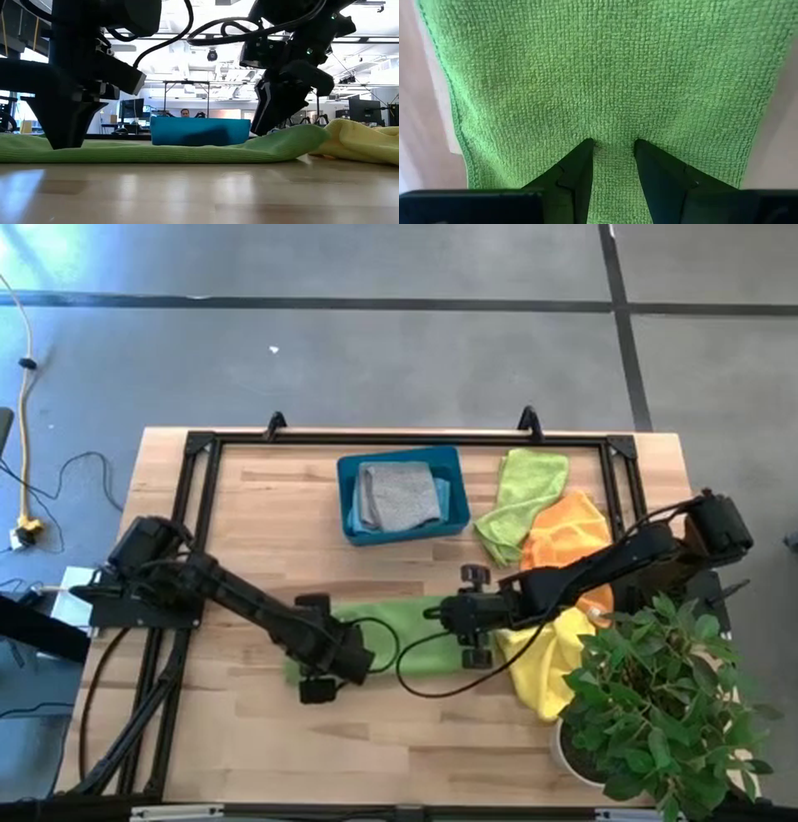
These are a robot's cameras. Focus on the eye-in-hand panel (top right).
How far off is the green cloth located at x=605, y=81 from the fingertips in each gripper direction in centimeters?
left 0.8; up 3.8; back 0.6

